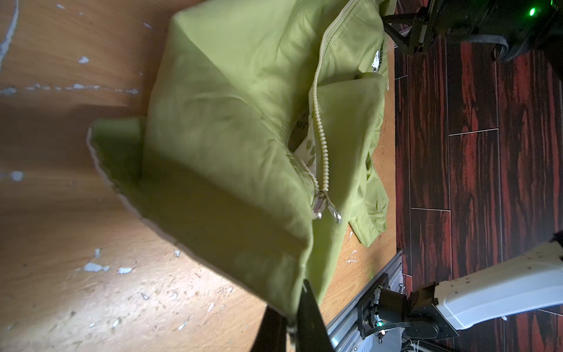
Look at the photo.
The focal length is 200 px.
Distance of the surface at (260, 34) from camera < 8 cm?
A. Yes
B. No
B. No
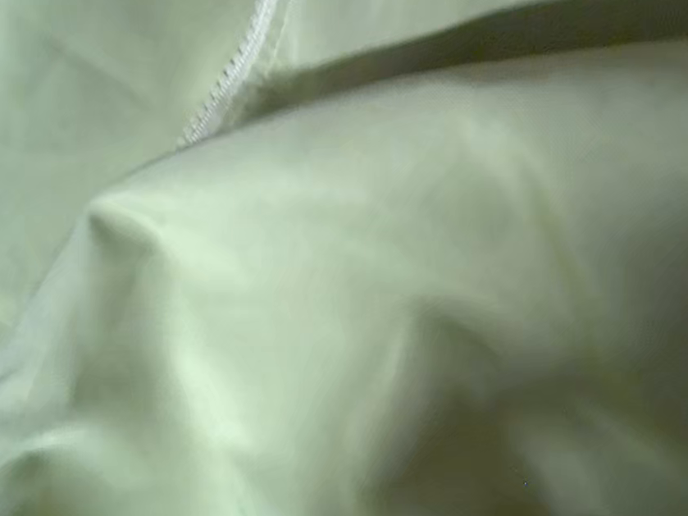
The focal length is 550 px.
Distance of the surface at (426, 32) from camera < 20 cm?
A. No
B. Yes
B. Yes
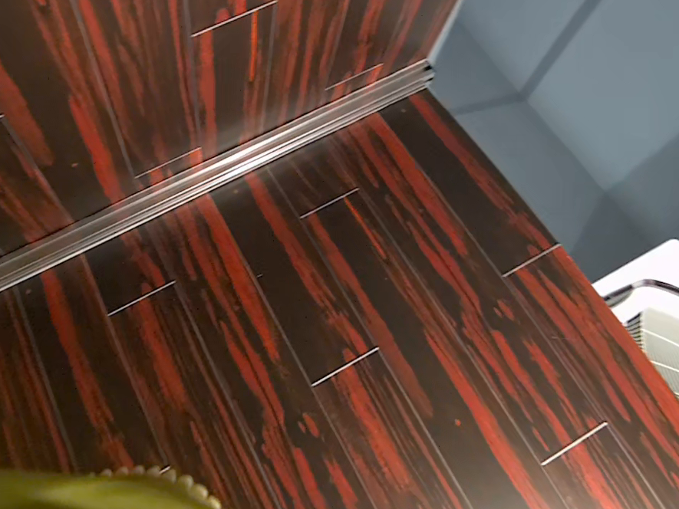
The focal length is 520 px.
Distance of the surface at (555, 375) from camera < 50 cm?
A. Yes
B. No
B. No
